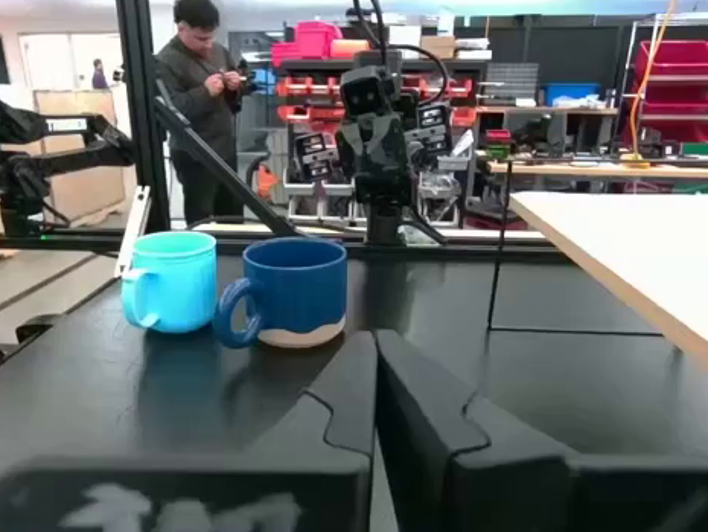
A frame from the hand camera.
The spot at pixel (550, 48) vs the spot at pixel (195, 290), which is nearer the lens? Reply in plain English. -> Closer: the spot at pixel (195, 290)
Of the spot at pixel (670, 67) and the spot at pixel (693, 453), which is a longer way from the camera? Reply in plain English. -> I'd go with the spot at pixel (670, 67).
What is the distance between the camera and the spot at pixel (344, 244)? A rough figure will do. Reply in plain English. -> It's roughly 772 millimeters from the lens.
What's the depth to the spot at pixel (618, 403)? A rough figure will do. Reply in plain English. -> I'd say 416 millimeters.
What is the Euclidean distance between the spot at pixel (294, 211) and the spot at pixel (550, 48)? A rough figure will do. Reply in plain English. -> It comes to 3116 millimeters.
how far away is the spot at pixel (294, 211) from the camera in this shot
A rough figure will do. Reply in plain English. -> It's 2561 millimeters away.
Quick check: how far is the spot at pixel (344, 244) from the spot at pixel (618, 403)? A rough figure will do. Reply in plain English. -> Roughly 449 millimeters.
